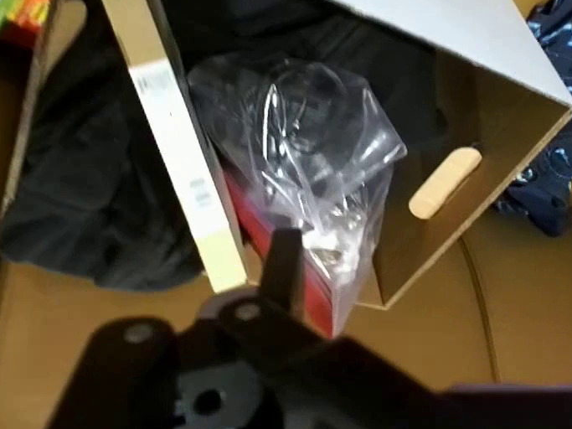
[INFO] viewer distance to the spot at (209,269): 0.469 metres
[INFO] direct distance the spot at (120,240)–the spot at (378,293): 0.286 metres
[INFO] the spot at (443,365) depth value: 0.737 metres
